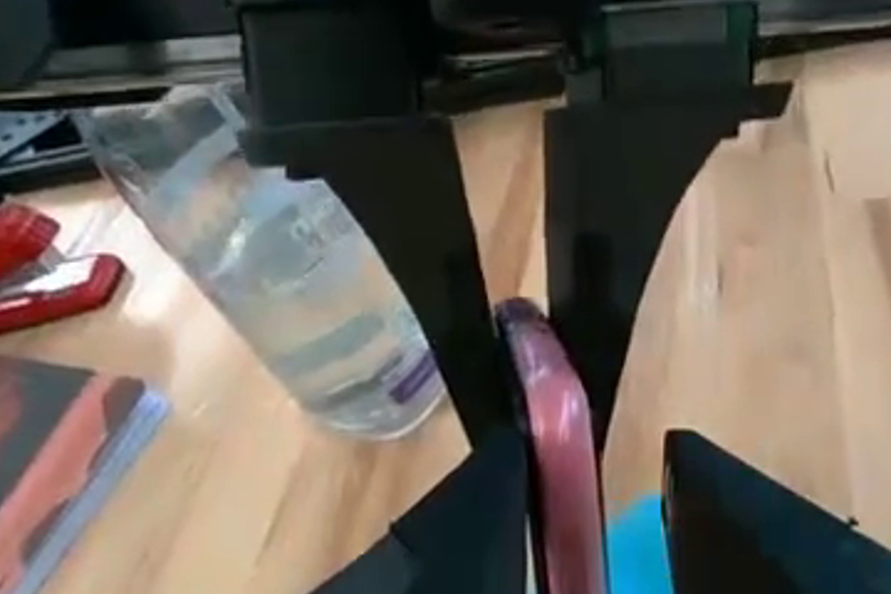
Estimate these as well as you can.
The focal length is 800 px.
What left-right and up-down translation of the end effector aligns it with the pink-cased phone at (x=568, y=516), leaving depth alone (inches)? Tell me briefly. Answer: Move 0.2 inches left and 0.3 inches down to align with the pink-cased phone at (x=568, y=516).
